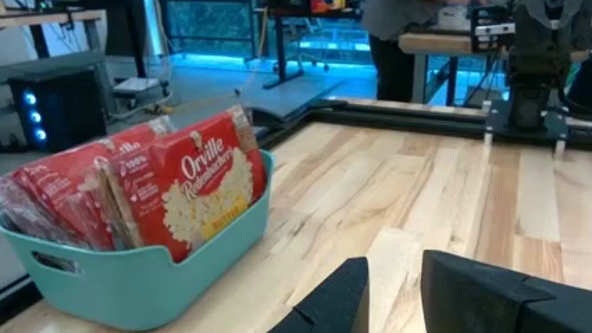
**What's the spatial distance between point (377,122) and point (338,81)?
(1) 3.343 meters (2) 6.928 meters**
(1) 3.343 meters

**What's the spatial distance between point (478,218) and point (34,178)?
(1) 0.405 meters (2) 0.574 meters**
(1) 0.405 meters

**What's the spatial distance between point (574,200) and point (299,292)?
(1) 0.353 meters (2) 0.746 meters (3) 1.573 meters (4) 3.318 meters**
(1) 0.353 meters

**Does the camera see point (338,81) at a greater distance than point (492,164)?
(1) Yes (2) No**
(1) Yes

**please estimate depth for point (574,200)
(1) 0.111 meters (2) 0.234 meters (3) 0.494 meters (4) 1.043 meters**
(3) 0.494 meters

